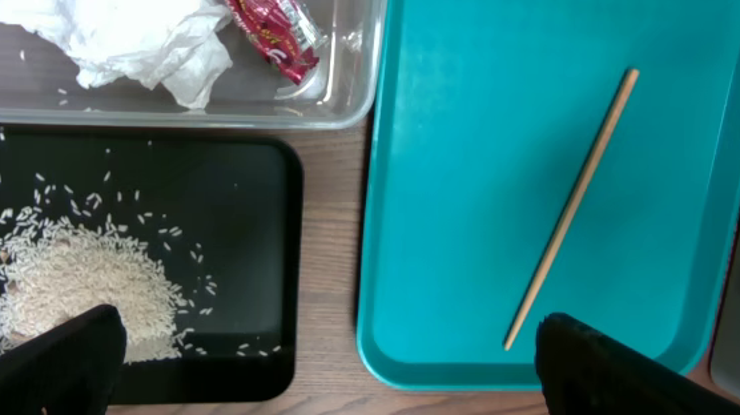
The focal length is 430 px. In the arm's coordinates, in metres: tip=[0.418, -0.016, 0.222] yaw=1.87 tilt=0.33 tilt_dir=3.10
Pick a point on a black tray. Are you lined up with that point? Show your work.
Black tray: pixel (220, 182)
Going straight down, the gripper lands at: (295, 179)
Gap right in the picture ≈ -0.054 m
Gap up in the picture ≈ -0.002 m
Picture right, in the arm's axes = (cos(yaw), sin(yaw)) = (cos(1.87), sin(1.87)) = (-0.295, 0.956)
Picture up, in the arm's axes = (-sin(yaw), cos(yaw)) = (-0.956, -0.295)
Move = gap right × picture right + gap up × picture up = -0.054 × (-0.295, 0.956) + (-0.002) × (-0.956, -0.295) = (0.018, -0.051) m
Target = tip + move = (0.418, -0.016) + (0.018, -0.051) = (0.436, -0.067) m
Distance to move = √(0.018² + (-0.051)²) = 0.054 m
Lined up (within 0.02 m)? 0.054 ≥ 0.02, so no
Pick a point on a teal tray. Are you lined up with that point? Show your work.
Teal tray: pixel (527, 15)
Going straight down, the gripper lands at: (295, 179)
Gap right in the picture ≈ 0.168 m
Gap up in the picture ≈ 0.122 m
Picture right, in the arm's axes = (cos(yaw), sin(yaw)) = (cos(1.87), sin(1.87)) = (-0.295, 0.956)
Picture up, in the arm's axes = (-sin(yaw), cos(yaw)) = (-0.956, -0.295)
Move = gap right × picture right + gap up × picture up = 0.168 × (-0.295, 0.956) + 0.122 × (-0.956, -0.295) = (-0.166, 0.125) m
Target = tip + move = (0.418, -0.016) + (-0.166, 0.125) = (0.252, 0.109) m
Distance to move = √((-0.166)² + 0.125²) = 0.208 m
Lined up (within 0.02 m)? 0.208 ≥ 0.02, so no
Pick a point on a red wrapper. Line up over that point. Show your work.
Red wrapper: pixel (276, 23)
Going straight down, the gripper lands at: (295, 179)
Gap right in the picture ≈ -0.013 m
Gap up in the picture ≈ 0.103 m
Picture right, in the arm's axes = (cos(yaw), sin(yaw)) = (cos(1.87), sin(1.87)) = (-0.295, 0.956)
Picture up, in the arm's axes = (-sin(yaw), cos(yaw)) = (-0.956, -0.295)
Move = gap right × picture right + gap up × picture up = -0.013 × (-0.295, 0.956) + 0.103 × (-0.956, -0.295) = (-0.095, -0.043) m
Target = tip + move = (0.418, -0.016) + (-0.095, -0.043) = (0.323, -0.059) m
Distance to move = √((-0.095)² + (-0.043)²) = 0.104 m
Already lined up (within 0.02 m)? 0.104 ≥ 0.02, so no
